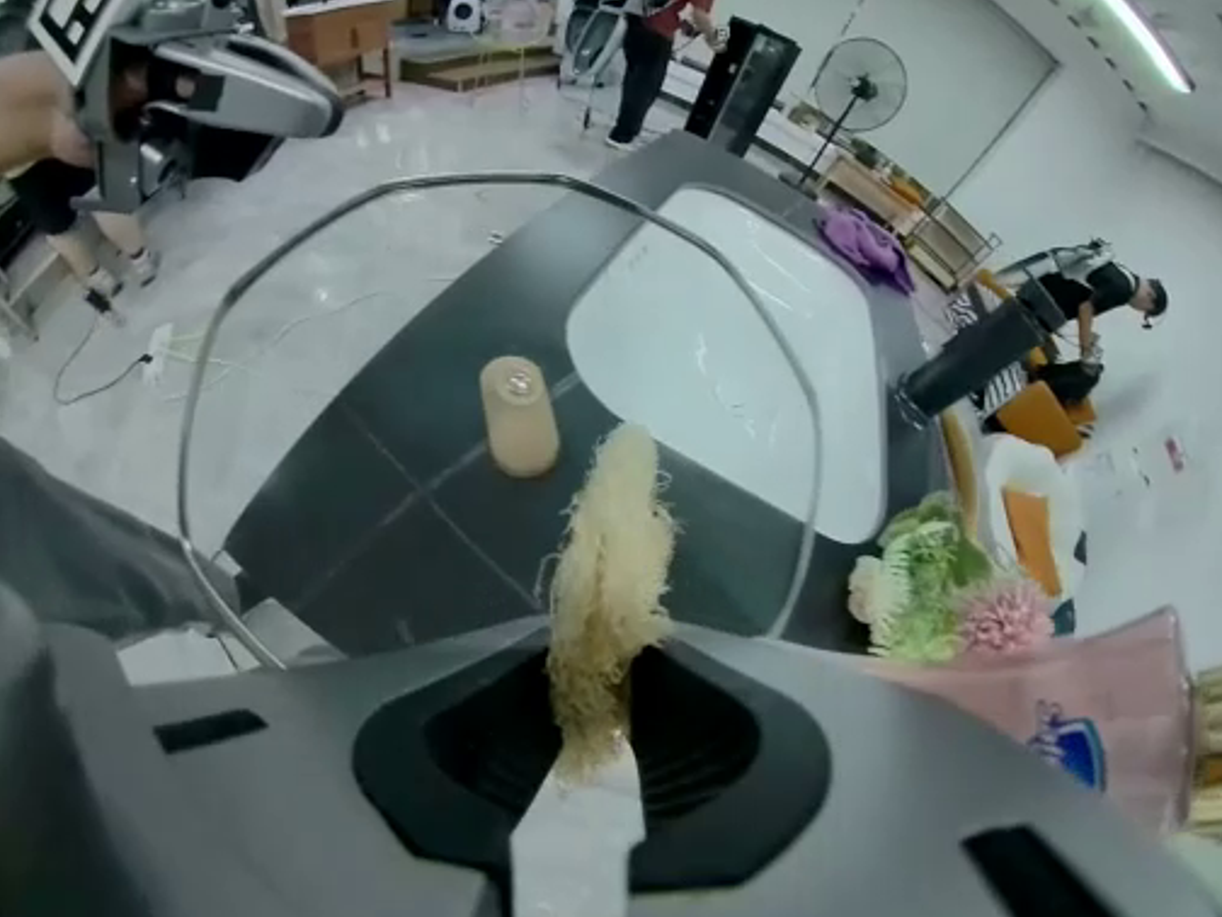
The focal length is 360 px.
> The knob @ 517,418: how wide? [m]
Close to 0.036 meters.
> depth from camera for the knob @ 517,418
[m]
It's 0.184 meters away.
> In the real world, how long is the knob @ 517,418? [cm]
Somewhere around 6.8 centimeters.
